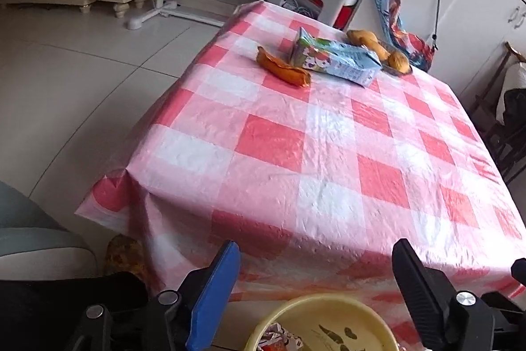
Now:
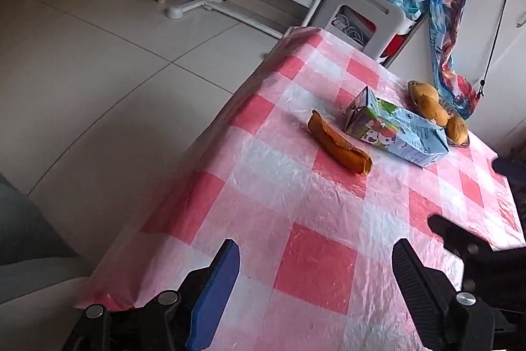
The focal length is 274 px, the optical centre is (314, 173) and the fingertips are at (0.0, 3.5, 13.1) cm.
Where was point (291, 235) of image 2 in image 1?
[247, 121]
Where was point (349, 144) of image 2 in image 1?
[290, 65]
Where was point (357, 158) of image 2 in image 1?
[297, 74]
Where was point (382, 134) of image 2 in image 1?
[318, 59]
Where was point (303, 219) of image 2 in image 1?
[257, 112]
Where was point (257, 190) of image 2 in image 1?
[218, 96]
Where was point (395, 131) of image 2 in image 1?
[328, 54]
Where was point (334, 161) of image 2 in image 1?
[280, 80]
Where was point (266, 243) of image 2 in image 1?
[227, 125]
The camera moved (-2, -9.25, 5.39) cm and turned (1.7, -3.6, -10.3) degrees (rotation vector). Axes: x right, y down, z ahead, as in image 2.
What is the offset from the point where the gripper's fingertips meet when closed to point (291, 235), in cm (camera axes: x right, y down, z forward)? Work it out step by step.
Match in image 1: (247, 121)
Lens distortion: small
Without the rotation = (247, 121) rotated by (-1.7, 3.6, 10.3) degrees = (275, 121)
Shift in y = 121 - 235 = -114 px
Pixels from centre = 121 - 173 = -52 px
Depth = (focal length * move down - pixels from centre * move ahead) / shift = (274 * (-9.25) - (-52) * 5.39) / (-114) = (-2534.5 - (-280.28)) / (-114) = -2254.22 / (-114) = 19.8 cm
Right of the camera = (x - centre x) * depth / focal length = (291 - 314) * 19.8 / 274 = -1.7 cm
Down from the camera = (y - centre y) * depth / focal length = (235 - 173) * 19.8 / 274 = 4.5 cm
Offset = (right, down, depth) - fingertips = (-1.7, 4.5, 19.8) - (0.0, 3.5, 13.1) = (-1.7, 1.0, 6.7) cm
Between the fingers? no
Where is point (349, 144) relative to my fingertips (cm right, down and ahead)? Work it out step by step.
Match in image 1: (290, 65)
Lens distortion: too large to triangulate
Depth ~ 25.8 cm
Right of the camera = (x - centre x) * depth / focal length = (349 - 314) * 25.8 / 274 = 3.3 cm
Down from the camera = (y - centre y) * depth / focal length = (144 - 173) * 25.8 / 274 = -2.7 cm
Offset = (right, down, depth) - fingertips = (3.3, -2.7, 25.8) - (0.0, 3.5, 13.1) = (3.3, -6.2, 12.7) cm
Between the fingers? no
